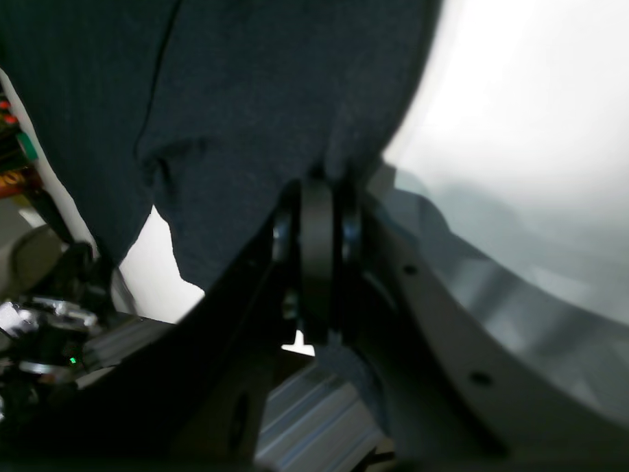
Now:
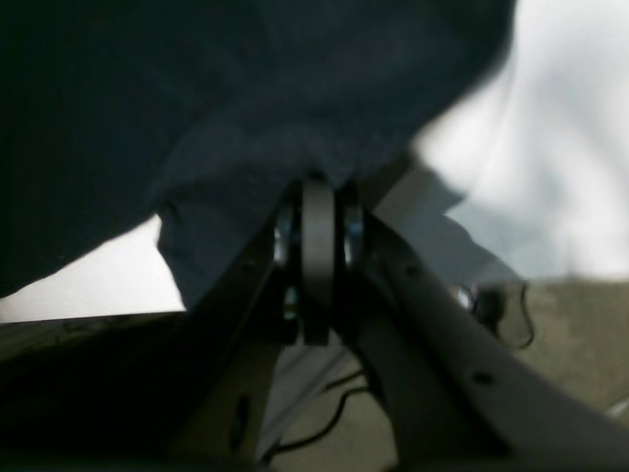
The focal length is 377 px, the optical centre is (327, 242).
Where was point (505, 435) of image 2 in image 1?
on the gripper
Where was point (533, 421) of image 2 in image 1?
on the gripper
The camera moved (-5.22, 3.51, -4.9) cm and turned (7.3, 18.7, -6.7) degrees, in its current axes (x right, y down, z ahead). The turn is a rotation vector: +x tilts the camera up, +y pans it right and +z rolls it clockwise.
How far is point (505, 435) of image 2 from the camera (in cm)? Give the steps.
Match in image 1: it moves with the camera, so can't triangulate
Estimated depth: about 4.7 cm
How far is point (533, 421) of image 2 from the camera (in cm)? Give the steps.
Match in image 1: it moves with the camera, so can't triangulate
Estimated depth: about 4.8 cm
